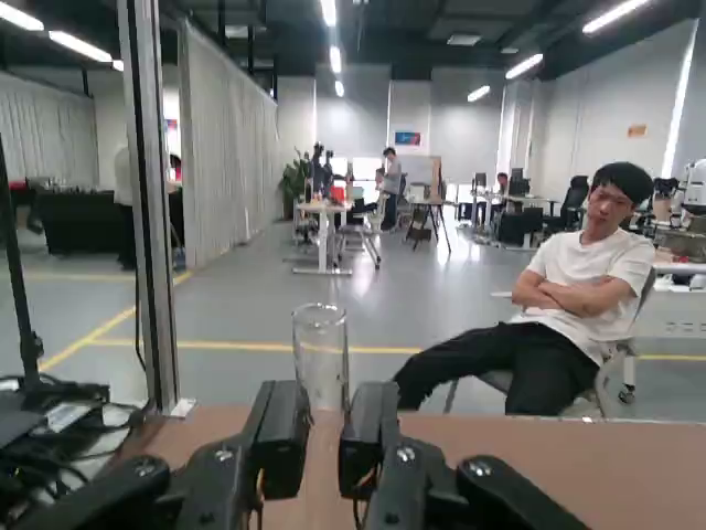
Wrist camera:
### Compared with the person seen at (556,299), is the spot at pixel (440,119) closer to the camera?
no

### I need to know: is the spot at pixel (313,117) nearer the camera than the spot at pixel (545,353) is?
no

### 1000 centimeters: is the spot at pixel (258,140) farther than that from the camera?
no

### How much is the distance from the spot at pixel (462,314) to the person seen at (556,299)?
I get 212 centimeters.

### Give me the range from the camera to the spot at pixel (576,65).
658 centimeters or so.

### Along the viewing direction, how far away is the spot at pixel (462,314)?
368 centimeters, roughly.

